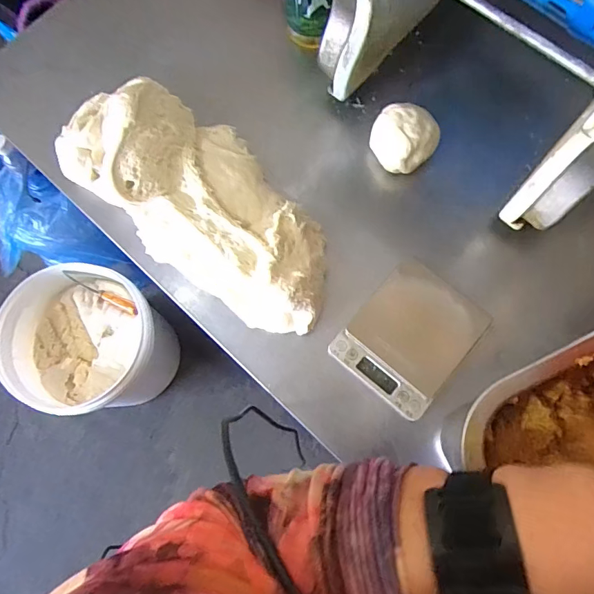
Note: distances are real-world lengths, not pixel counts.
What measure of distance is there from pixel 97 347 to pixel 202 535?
0.852 metres

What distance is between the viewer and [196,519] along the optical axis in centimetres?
22.1

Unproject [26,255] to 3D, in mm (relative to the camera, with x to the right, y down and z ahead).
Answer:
(-613, -93, 1036)

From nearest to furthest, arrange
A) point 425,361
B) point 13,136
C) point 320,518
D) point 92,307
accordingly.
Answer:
point 320,518
point 425,361
point 13,136
point 92,307

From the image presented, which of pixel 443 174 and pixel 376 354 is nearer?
pixel 376 354

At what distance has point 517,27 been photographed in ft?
1.255

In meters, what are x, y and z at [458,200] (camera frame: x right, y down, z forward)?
(0.172, -0.103, 0.487)

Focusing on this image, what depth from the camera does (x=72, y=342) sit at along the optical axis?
3.423ft

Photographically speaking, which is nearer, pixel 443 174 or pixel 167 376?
pixel 443 174

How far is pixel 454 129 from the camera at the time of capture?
49.5 cm

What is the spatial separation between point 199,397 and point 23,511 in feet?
1.755

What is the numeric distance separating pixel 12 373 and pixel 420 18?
0.961 metres

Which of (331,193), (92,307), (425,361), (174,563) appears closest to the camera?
(174,563)

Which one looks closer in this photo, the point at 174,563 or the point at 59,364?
the point at 174,563

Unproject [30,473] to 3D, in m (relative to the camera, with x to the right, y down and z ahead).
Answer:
(-0.701, 0.464, 1.203)

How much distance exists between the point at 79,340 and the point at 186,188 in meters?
0.737

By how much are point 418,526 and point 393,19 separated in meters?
0.442

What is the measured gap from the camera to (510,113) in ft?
1.628

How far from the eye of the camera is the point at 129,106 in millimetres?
419

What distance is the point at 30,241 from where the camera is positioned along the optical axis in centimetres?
95.7

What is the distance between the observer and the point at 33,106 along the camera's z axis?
1.906ft

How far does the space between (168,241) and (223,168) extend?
92 millimetres

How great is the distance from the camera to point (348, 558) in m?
0.196
